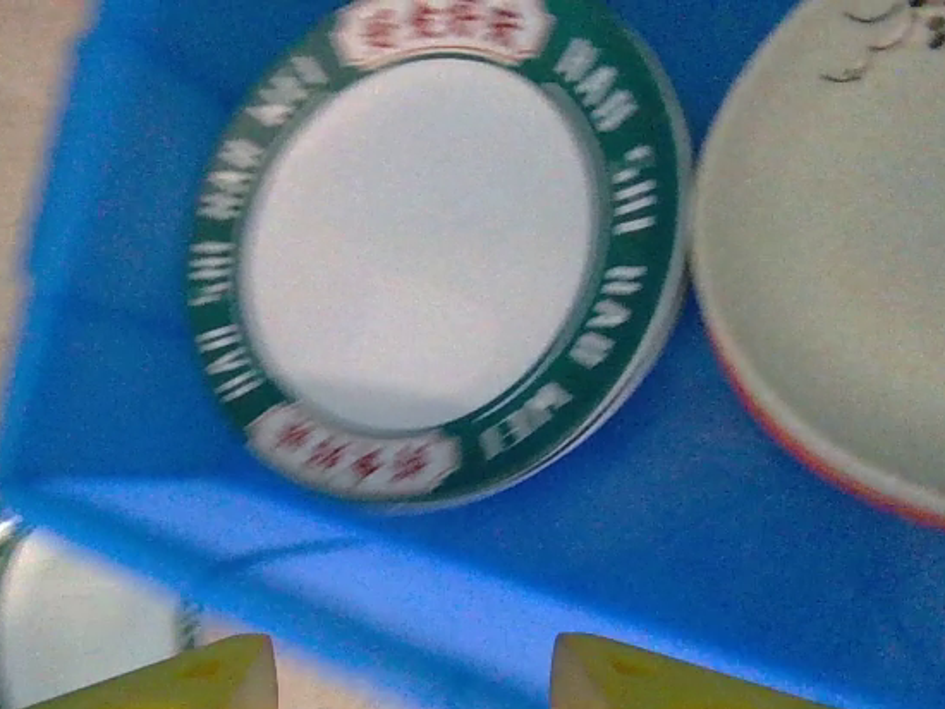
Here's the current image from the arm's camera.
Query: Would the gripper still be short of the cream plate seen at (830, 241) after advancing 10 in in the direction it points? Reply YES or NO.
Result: NO.
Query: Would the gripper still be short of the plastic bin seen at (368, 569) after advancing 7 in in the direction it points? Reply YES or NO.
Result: NO.
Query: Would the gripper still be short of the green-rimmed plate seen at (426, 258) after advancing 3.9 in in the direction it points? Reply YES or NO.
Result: YES.
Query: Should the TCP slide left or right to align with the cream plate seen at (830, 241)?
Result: right
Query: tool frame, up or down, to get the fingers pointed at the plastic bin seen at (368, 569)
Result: down
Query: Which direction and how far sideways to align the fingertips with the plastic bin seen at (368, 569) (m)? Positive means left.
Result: 0.013
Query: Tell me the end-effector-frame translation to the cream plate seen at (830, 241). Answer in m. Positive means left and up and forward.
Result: (-0.114, 0.035, 0.116)
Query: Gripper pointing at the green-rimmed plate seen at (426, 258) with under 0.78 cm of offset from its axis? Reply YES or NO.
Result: NO.
